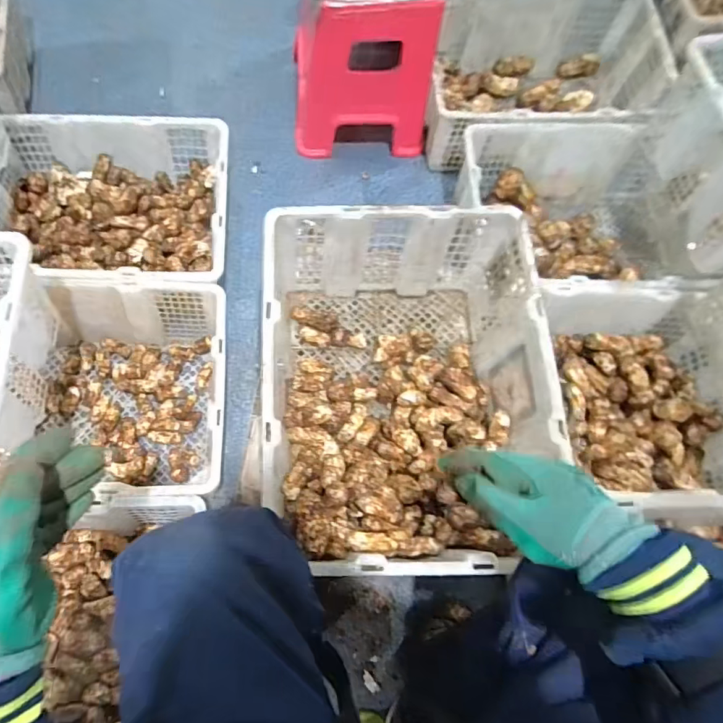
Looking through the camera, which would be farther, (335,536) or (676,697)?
(335,536)

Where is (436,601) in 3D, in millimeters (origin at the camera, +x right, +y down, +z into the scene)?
(119, 392, 780)

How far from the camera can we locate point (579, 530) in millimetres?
349

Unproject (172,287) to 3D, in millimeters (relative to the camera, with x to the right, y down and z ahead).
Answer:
(-306, -116, 774)

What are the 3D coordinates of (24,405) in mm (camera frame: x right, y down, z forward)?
(-449, 58, 595)

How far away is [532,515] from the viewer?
0.366 meters

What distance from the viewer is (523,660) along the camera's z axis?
1.450 feet

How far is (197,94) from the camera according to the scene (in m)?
1.161

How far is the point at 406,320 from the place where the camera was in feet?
2.694

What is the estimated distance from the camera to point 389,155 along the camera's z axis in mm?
1168

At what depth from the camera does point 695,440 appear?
91.3 cm

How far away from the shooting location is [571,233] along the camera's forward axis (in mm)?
1101

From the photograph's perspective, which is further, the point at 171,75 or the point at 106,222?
the point at 171,75

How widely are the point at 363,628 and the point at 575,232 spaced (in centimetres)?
87.4

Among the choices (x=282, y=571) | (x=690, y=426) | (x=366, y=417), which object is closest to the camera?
(x=282, y=571)

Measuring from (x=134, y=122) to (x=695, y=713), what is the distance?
1.083 meters

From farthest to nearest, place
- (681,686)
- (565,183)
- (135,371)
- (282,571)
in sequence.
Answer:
(565,183)
(135,371)
(282,571)
(681,686)

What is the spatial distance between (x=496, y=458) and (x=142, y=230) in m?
0.794

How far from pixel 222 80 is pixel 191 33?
0.146m

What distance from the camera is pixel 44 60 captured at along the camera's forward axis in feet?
3.703

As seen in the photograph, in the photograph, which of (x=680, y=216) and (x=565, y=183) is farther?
(x=565, y=183)

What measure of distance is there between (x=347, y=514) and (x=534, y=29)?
1.187 meters

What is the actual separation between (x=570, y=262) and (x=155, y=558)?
38.62 inches
